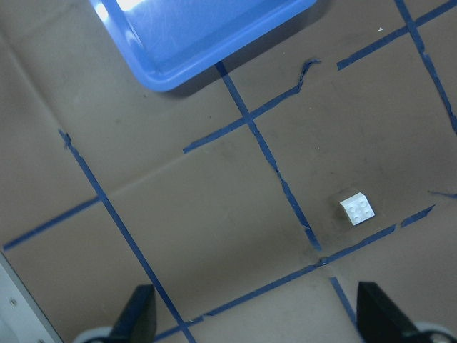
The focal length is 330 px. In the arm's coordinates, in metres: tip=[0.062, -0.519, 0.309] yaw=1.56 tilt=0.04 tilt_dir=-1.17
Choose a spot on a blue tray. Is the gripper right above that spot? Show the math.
Blue tray: at (168, 39)
Spot straight below the gripper: (246, 184)
Offset right in the picture: about -0.098 m
Offset up in the picture: about 0.199 m
Picture right, in the arm's axes = (cos(yaw), sin(yaw)) = (cos(1.56), sin(1.56)) = (0.011, 1.000)
Picture up, in the arm's axes = (-sin(yaw), cos(yaw)) = (-1.000, 0.011)
Move = offset right * picture right + offset up * picture up = -0.098 * (0.011, 1.000) + 0.199 * (-1.000, 0.011) = (-0.200, -0.096) m
New position = tip + move = (0.062, -0.519) + (-0.200, -0.096) = (-0.138, -0.615) m
Distance to move = sqrt((-0.200)^2 + (-0.096)^2) = 0.222 m
Lined up (within 0.02 m)? 0.222 >= 0.02, so no
